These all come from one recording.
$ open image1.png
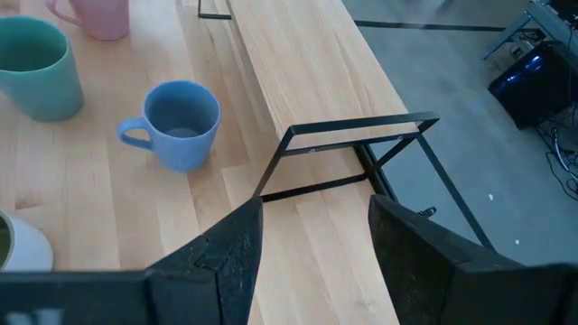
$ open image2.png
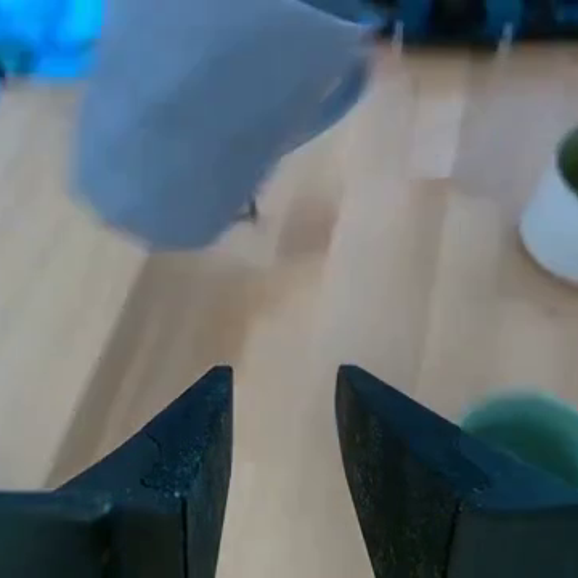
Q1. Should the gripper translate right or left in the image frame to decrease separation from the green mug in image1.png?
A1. left

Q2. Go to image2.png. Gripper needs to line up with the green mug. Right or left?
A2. right

